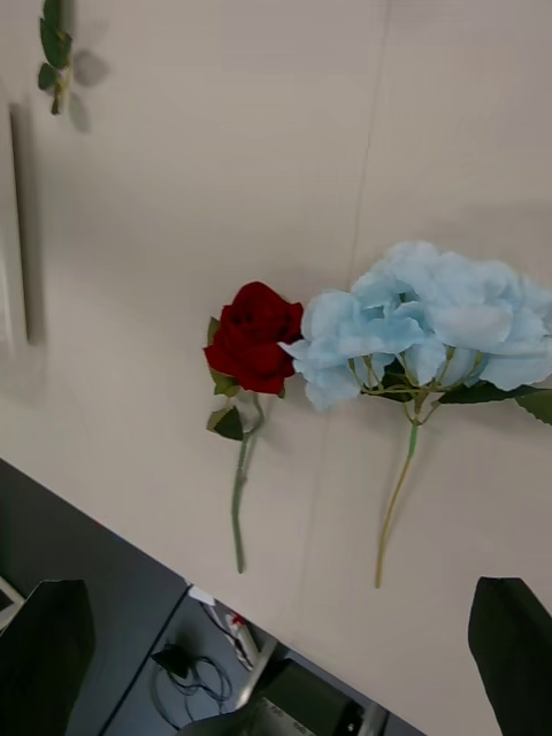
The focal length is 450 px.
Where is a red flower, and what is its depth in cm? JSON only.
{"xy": [247, 338], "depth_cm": 33.5}
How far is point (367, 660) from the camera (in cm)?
42.5
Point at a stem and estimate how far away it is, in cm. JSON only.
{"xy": [384, 535], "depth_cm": 38.4}
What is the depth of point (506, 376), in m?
0.236
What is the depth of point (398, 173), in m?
0.315
